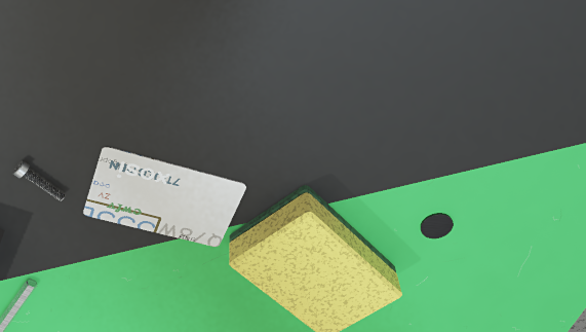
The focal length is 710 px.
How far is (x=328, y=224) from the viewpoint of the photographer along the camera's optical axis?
415mm

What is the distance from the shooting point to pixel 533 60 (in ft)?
1.258

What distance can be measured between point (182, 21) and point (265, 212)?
13.2cm

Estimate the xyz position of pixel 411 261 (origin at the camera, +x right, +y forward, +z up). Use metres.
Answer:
(0.077, 0.471, -0.063)

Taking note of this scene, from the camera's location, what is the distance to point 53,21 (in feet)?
1.144

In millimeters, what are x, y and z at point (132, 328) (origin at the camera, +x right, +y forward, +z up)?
(-112, 493, -113)

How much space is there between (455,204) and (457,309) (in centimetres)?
10.0

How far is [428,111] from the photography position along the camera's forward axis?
39.9cm

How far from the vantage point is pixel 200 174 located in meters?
0.412

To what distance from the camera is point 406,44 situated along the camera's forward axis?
0.372 meters

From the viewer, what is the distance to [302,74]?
378 mm

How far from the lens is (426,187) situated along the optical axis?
43.3 cm
